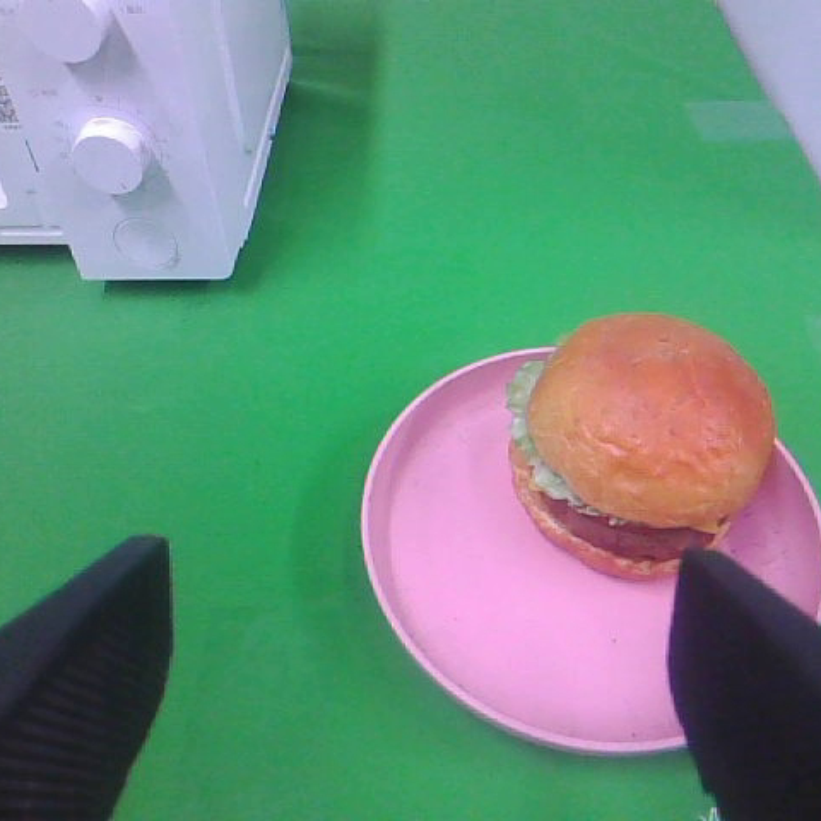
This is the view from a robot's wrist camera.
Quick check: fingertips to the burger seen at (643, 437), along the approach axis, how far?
19.8 centimeters
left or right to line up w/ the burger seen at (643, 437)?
right
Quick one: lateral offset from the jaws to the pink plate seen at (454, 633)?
right by 1.5 centimeters
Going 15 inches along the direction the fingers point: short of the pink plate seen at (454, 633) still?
no
